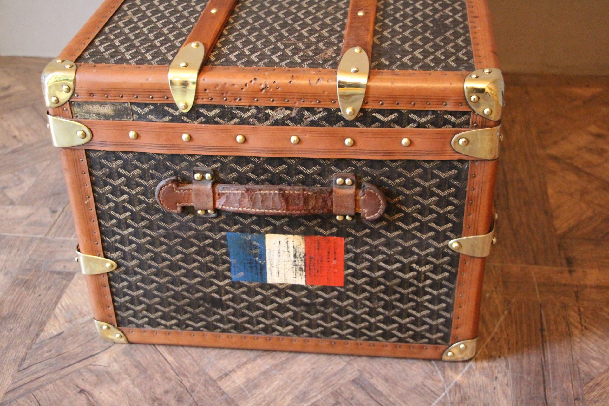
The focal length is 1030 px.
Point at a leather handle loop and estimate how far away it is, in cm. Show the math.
Position in the image: (271, 198)
Endpoints: (156, 194), (385, 201)
Size in the image = sqrt((385 - 156)^2 + (201 - 194)^2) = 229 px
Physical size ≈ 25.6 cm
Distance = focal length * physical size / size in the image = 1030 * 25.6 / 229 = 115.1 cm
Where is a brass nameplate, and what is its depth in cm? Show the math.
Position in the image: (101, 111)
Endpoints: (72, 109), (131, 112)
Size in the image = sqrt((131 - 72)^2 + (112 - 109)^2) = 59 px
Physical size ≈ 6.6 cm
Distance = focal length * physical size / size in the image = 1030 * 6.6 / 59 = 115.2 cm
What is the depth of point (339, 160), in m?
1.151
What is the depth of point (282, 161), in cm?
116.2
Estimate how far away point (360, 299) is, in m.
1.241
